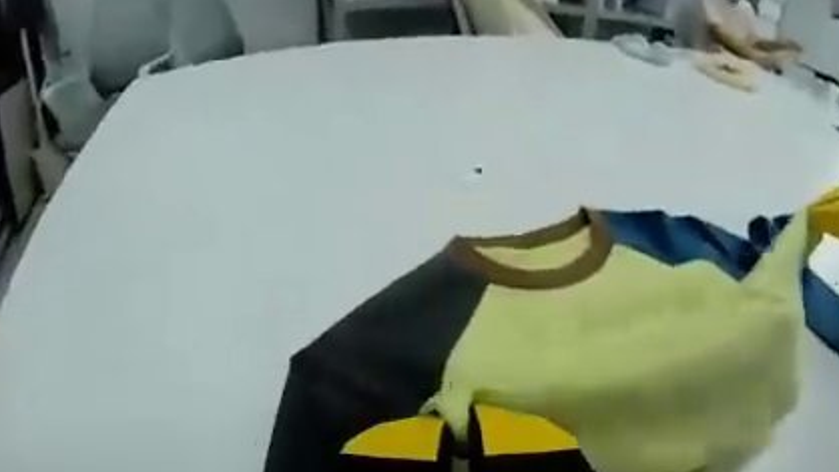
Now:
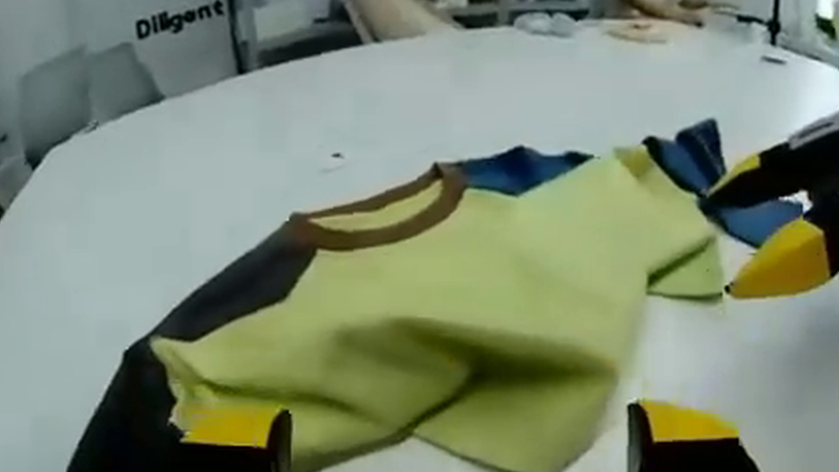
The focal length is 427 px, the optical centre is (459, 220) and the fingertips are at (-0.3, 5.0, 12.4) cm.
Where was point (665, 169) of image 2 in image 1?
[775, 256]
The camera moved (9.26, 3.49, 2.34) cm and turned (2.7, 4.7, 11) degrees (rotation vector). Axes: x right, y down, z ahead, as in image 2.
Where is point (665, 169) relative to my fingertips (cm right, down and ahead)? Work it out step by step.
In image 1: (775, 256)
Lens distortion: too large to triangulate
Depth ~ 31.3 cm
Right of the camera ~ 16.6 cm
Down from the camera ~ -4.1 cm
Offset = (right, down, depth) - fingertips = (16.6, -4.1, 31.3) - (-0.3, 5.0, 12.4) = (16.9, -9.1, 18.9) cm
Between the fingers? no
